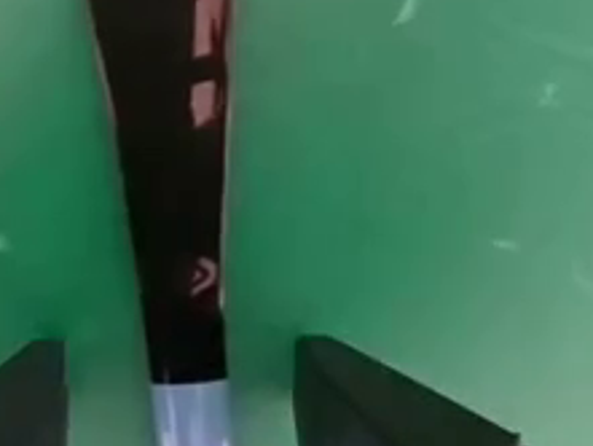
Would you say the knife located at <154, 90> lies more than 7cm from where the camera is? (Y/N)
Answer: Y
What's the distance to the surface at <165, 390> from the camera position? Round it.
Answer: 10cm from the camera.
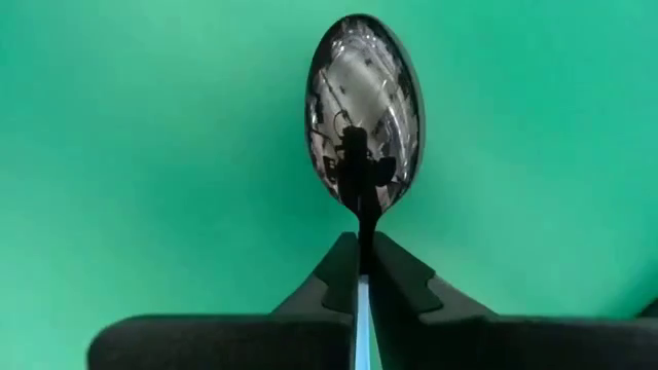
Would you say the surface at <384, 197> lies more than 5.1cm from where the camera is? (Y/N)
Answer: Y
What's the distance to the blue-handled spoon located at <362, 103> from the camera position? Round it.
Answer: 10cm from the camera.
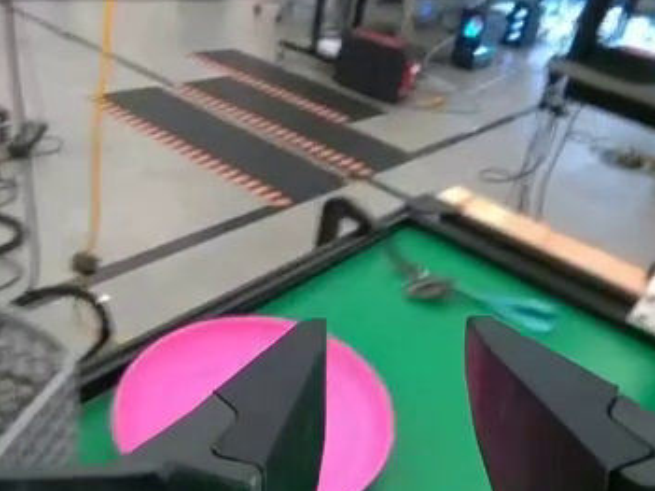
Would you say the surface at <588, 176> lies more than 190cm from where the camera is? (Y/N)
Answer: Y
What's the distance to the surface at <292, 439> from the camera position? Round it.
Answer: 7cm from the camera.
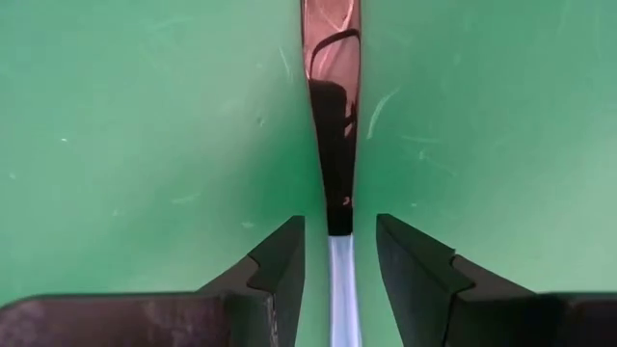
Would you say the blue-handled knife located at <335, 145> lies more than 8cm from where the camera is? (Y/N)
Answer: Y
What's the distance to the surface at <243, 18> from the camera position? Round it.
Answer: 10cm from the camera.
